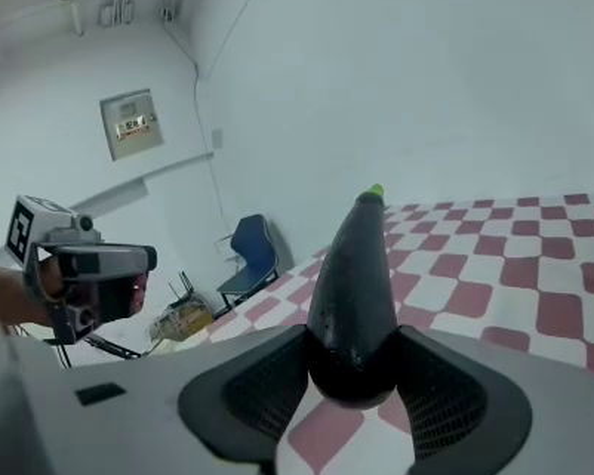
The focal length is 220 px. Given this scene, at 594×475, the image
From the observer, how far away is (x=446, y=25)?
376 mm

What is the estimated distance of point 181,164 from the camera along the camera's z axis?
213.8 centimetres

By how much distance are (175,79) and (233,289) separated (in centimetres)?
205.5

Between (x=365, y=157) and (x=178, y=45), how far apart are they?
7.697 ft

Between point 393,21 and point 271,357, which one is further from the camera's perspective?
point 393,21

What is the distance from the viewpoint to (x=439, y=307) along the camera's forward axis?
12.40 inches

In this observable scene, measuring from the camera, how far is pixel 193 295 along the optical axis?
229.8cm

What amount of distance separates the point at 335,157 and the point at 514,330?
3.201ft

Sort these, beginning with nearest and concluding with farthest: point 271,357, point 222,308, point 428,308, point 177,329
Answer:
point 271,357, point 428,308, point 177,329, point 222,308

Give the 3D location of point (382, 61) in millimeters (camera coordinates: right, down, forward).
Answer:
(272, -620, 602)

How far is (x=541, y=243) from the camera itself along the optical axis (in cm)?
28.3

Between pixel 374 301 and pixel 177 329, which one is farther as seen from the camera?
pixel 177 329

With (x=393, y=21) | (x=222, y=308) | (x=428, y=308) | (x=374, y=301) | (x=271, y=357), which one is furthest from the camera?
(x=222, y=308)

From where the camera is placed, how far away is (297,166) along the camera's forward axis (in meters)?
1.285

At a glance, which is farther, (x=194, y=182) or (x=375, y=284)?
(x=194, y=182)

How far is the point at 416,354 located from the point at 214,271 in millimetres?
2625

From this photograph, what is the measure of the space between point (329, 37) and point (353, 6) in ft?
0.545

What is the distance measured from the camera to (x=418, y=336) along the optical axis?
0.281 ft

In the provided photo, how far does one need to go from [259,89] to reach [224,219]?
4.944ft

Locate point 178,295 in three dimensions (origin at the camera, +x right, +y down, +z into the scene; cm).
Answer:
(-125.0, 60.7, 231.2)

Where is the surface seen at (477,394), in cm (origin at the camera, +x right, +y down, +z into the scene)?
(5.0, 5.0, 4.6)

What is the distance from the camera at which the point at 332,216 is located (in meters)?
1.255

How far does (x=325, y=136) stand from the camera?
100.7cm
